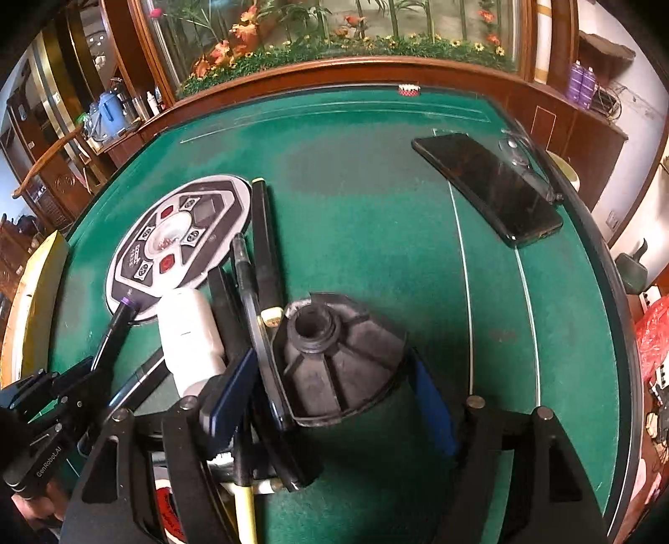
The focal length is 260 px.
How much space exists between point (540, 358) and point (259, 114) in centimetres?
50.8

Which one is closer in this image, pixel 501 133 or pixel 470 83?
pixel 501 133

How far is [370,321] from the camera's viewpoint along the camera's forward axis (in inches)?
4.62

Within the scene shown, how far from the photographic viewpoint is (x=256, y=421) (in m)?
0.105

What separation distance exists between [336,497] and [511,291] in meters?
0.156

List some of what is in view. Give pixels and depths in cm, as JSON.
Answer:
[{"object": "phone", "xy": [488, 188], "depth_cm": 17.9}, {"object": "ribbed black cap", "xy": [334, 355], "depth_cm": 11.3}]

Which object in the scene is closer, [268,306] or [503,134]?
[268,306]

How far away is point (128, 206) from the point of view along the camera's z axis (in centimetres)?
29.0

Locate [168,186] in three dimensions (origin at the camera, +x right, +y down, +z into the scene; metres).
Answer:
(-0.231, -0.133, 0.289)

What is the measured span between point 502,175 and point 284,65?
117.4 cm

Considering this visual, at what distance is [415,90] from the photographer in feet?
1.129

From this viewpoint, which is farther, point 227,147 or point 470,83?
point 470,83

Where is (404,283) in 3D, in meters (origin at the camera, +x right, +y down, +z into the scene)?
(0.043, 0.001, 0.152)

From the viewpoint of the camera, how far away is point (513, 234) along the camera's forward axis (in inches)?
5.90

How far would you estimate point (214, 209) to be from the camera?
0.742 feet

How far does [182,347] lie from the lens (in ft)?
0.368

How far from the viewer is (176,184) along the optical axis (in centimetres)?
28.5

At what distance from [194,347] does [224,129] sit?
1.384 feet
